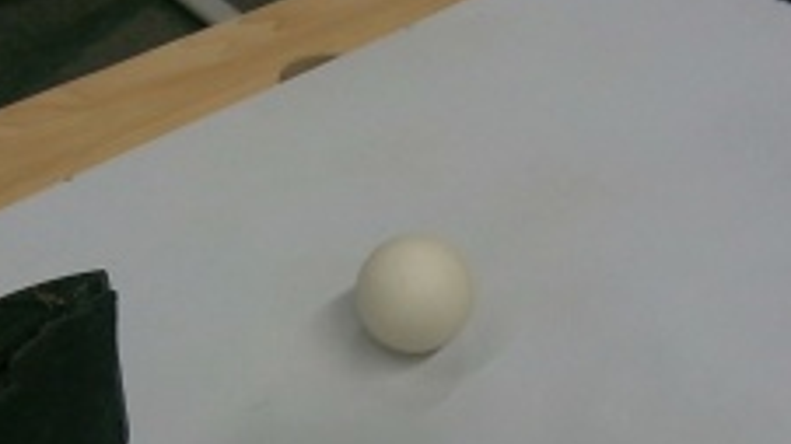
Planning a pinch grasp on the white ball at pixel [414, 288]: how wide is it? Use a full sentence.

Side to side, the width of the white ball at pixel [414, 288] is about 38 millimetres.

I want to know how far the white ball at pixel [414, 288] is from the camera. Use a full sentence.

From where the picture was taken, the white ball at pixel [414, 288] is about 244 millimetres away.

